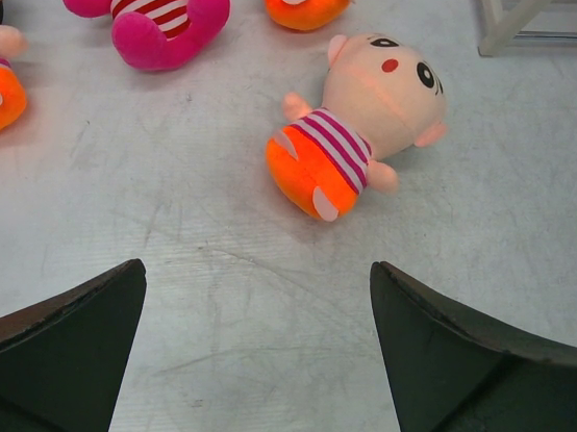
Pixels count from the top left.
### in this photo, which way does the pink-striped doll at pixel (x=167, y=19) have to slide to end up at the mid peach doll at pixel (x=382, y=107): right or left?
Right

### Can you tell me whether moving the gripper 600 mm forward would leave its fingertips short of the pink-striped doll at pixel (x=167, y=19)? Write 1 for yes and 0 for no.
0

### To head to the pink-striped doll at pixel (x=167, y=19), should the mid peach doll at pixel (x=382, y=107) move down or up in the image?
Up

